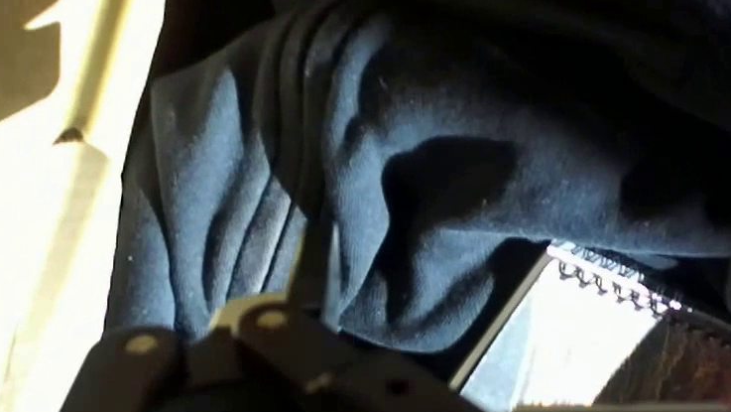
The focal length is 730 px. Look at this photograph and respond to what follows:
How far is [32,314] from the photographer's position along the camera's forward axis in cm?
24.0

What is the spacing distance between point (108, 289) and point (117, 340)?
0.19 metres

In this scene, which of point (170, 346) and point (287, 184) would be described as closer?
point (170, 346)

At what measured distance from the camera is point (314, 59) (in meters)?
0.26

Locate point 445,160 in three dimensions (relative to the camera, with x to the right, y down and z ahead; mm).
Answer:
(29, -16, 256)

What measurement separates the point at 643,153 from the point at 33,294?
0.647 feet

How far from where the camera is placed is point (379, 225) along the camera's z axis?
11.09 inches

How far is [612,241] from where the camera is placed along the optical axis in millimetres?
236

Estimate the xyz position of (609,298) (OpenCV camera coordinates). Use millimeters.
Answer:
(96, 36, 283)

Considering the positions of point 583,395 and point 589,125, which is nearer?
point 589,125

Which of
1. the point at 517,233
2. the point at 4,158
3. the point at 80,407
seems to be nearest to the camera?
the point at 80,407

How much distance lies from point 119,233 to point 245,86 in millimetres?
75

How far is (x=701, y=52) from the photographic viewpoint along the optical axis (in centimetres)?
18.7

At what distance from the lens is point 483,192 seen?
0.818ft

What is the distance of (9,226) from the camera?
0.684 feet

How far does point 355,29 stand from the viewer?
25.2 centimetres

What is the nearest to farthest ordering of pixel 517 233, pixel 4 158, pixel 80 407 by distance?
pixel 80 407
pixel 4 158
pixel 517 233

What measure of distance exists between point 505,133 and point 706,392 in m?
0.15

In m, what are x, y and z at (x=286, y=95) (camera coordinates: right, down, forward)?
(-0.029, -0.041, 0.272)

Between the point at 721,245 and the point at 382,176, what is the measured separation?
119mm

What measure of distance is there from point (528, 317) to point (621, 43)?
124mm

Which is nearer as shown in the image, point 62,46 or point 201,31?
point 62,46

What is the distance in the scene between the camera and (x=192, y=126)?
0.931 ft
